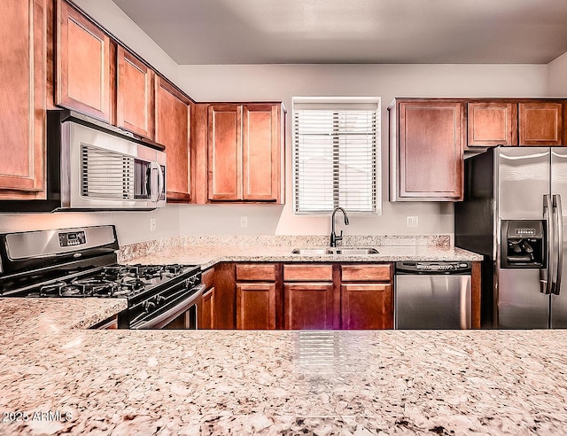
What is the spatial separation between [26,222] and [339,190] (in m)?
2.67

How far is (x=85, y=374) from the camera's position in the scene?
0.77 meters

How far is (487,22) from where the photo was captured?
9.35 feet

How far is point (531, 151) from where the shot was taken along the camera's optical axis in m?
2.79

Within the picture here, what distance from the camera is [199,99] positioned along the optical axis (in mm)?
3799

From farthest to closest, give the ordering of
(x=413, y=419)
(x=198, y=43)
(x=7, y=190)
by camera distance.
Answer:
1. (x=198, y=43)
2. (x=7, y=190)
3. (x=413, y=419)

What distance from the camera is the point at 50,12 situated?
158cm

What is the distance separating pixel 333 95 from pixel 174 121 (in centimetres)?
160

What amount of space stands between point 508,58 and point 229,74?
105 inches

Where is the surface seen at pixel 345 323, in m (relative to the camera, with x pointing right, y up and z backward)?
(0.48, -0.82, -2.99)

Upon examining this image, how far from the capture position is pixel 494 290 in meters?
2.84

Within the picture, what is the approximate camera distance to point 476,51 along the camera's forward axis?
341 cm

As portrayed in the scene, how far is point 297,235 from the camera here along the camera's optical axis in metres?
3.77

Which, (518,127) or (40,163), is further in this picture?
(518,127)

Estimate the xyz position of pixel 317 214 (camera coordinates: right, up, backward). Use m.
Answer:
(0.34, 0.04, -3.75)

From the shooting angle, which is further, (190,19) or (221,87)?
(221,87)

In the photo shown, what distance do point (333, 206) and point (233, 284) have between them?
1348mm

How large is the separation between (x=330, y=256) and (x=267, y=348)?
214 cm

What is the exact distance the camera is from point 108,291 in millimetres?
1698

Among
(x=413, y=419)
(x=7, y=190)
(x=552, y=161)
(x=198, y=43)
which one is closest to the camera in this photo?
(x=413, y=419)

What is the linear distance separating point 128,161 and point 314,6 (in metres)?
1.67

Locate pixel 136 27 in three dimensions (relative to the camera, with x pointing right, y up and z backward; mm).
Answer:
(-1142, 1487, -2969)
